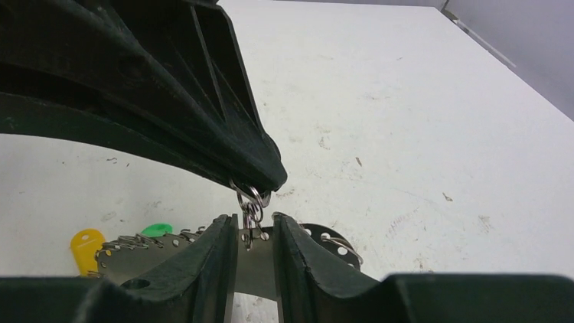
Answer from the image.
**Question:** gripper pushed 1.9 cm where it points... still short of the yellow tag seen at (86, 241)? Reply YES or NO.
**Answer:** YES

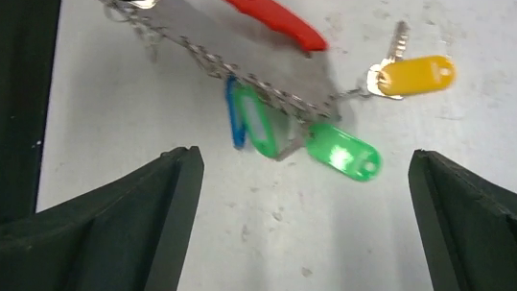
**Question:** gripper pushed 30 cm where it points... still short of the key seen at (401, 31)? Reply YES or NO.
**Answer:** NO

